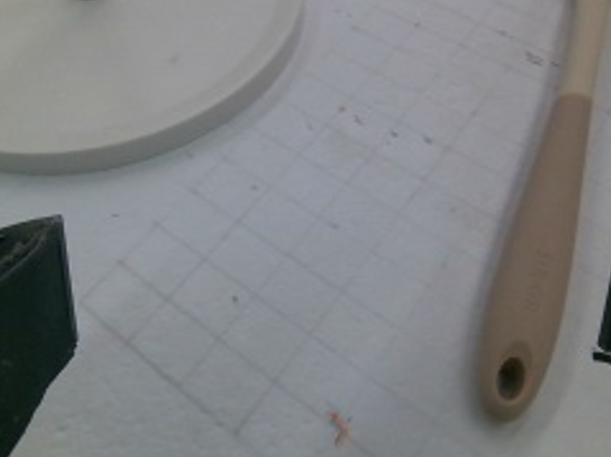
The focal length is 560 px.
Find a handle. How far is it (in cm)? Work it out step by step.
Location: (527, 294)
Opposite edges: (503, 249), (571, 263)
Size in pixels = √((571 - 503)² + (263 - 249)²) = 69 px
Actual size ≈ 2.3 cm
Depth = focal length · actual size / size in pixels = 560 · 2.3 / 69 = 18.7 cm
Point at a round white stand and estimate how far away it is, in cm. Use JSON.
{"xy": [49, 82], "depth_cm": 24.2}
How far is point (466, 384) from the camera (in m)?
0.181
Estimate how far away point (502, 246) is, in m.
0.207
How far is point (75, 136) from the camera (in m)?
0.225
